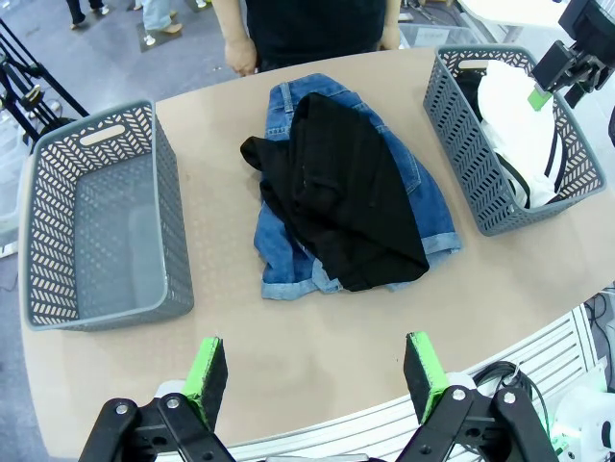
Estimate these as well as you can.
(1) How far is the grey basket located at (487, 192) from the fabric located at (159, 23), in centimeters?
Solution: about 213.5 cm
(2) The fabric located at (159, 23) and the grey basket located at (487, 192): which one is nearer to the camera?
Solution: the grey basket
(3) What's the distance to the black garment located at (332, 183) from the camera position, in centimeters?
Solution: about 42.8 cm
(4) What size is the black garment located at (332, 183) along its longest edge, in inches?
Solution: about 10.5 in
